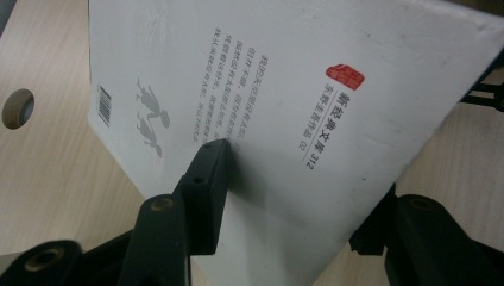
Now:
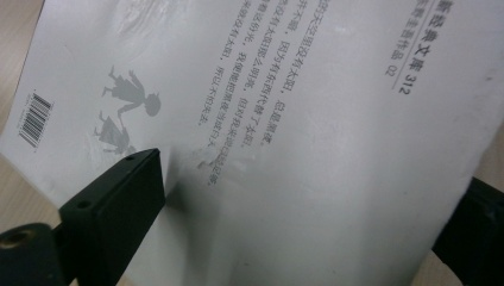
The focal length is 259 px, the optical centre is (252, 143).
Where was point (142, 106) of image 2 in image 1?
moved
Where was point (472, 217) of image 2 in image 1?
on the gripper
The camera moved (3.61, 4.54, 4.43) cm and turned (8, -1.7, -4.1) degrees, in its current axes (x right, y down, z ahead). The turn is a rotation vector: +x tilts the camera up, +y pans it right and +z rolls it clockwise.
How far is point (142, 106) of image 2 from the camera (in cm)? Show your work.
In image 1: it moved, so can't triangulate
Estimated depth ≈ 10.0 cm
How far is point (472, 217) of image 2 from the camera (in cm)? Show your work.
In image 1: it moves with the camera, so can't triangulate
Estimated depth ≈ 5.7 cm
